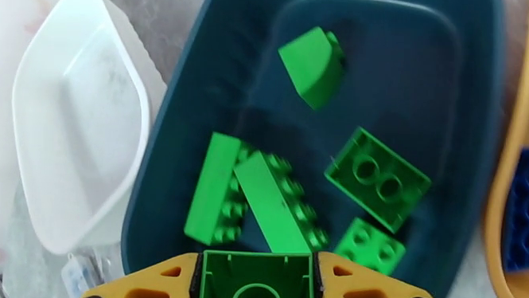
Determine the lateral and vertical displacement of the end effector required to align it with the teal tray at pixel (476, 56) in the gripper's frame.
Right 0.118 meters, up 0.038 meters
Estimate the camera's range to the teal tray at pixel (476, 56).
0.148 meters
